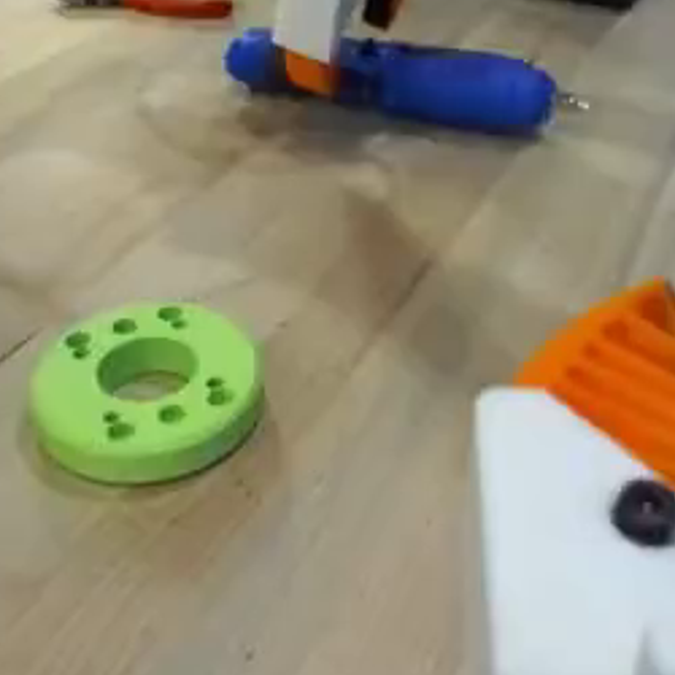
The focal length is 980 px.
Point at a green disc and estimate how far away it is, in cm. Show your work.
Location: (128, 441)
Edges: (31, 392), (260, 392)
Size in pixels = 260 - 31 = 229 px
Real size ≈ 8.6 cm
Distance = focal length × real size / size in pixels = 980 × 8.6 / 229 = 36.8 cm
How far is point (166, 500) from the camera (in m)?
0.360
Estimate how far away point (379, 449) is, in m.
0.386
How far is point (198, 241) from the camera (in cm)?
49.4
